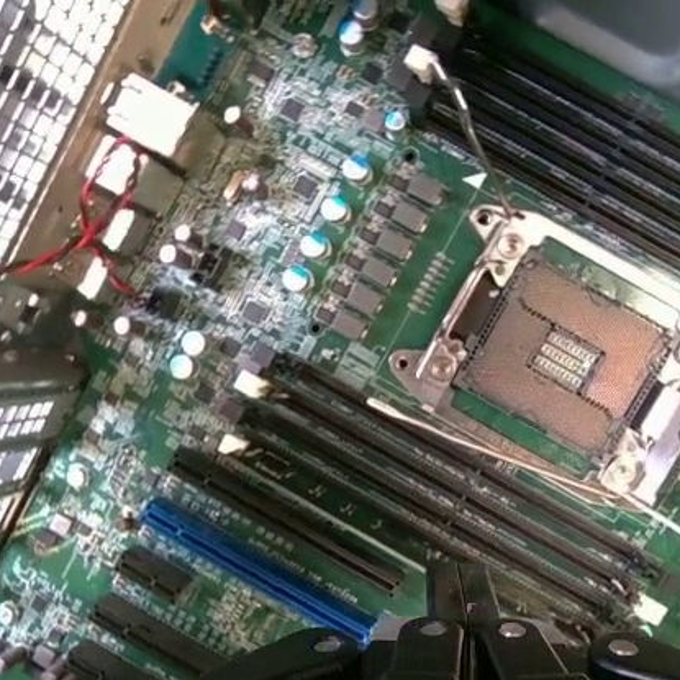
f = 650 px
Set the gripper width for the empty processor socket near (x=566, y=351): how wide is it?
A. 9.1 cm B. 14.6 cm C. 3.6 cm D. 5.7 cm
D
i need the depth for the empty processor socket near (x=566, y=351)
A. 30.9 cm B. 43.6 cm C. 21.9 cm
C
